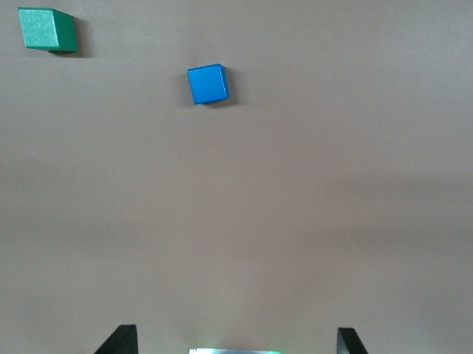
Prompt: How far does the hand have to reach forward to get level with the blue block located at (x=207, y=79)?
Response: 35.5 cm from the fingertips.

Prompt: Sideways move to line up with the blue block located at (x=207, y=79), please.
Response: It comes to 6.7 cm left.

